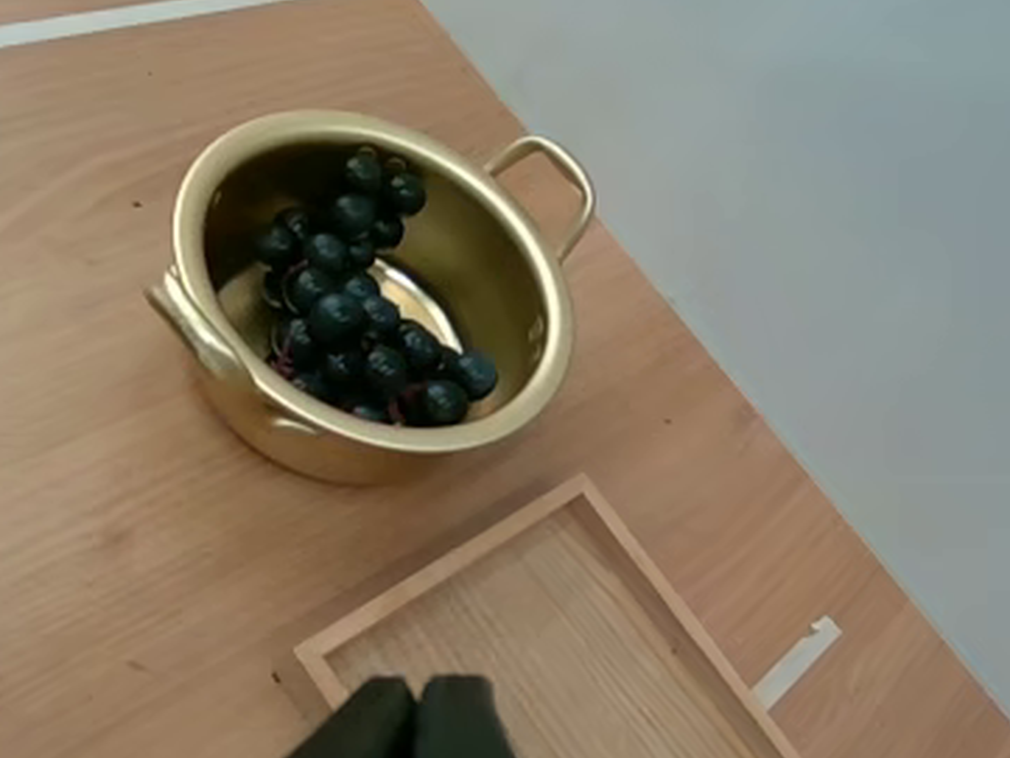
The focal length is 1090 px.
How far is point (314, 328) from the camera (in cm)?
42.4
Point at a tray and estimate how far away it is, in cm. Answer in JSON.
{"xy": [656, 756], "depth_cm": 44.4}
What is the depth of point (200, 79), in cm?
53.5
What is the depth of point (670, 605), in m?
0.469
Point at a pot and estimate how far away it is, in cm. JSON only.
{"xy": [474, 272], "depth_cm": 49.8}
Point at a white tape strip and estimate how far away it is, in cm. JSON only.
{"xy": [76, 23], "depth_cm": 51.7}
